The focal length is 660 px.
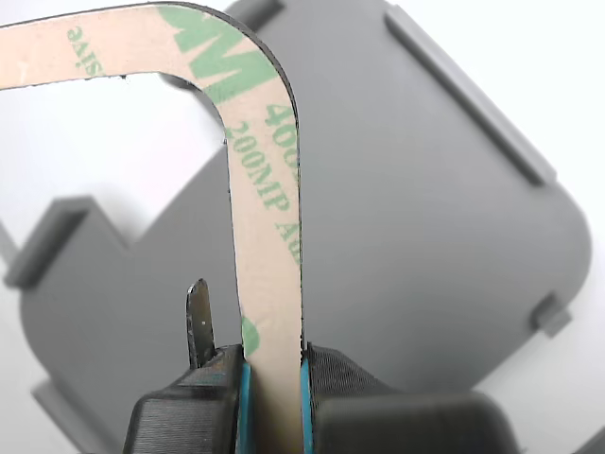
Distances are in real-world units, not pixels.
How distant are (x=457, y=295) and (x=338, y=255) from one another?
0.169ft

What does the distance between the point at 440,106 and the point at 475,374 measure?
0.110m

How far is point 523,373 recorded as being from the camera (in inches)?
11.43

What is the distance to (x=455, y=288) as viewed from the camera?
25.7 cm

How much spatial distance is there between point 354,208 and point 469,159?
0.051 meters

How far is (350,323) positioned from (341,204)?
5.0 centimetres

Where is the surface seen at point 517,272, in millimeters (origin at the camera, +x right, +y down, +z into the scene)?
(81, 12, 248)

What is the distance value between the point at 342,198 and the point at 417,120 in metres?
0.044

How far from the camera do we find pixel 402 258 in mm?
262

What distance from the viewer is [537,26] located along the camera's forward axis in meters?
0.272

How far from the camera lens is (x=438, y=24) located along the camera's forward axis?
29.0cm

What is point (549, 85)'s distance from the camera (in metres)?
0.276

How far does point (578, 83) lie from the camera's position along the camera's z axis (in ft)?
0.890

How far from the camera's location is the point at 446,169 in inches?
9.90

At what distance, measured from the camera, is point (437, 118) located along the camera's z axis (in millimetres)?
250

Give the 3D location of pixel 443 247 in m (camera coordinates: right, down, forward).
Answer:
(0.052, 0.002, 0.256)

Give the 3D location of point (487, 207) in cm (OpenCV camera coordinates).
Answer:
(6.8, -1.4, 24.9)
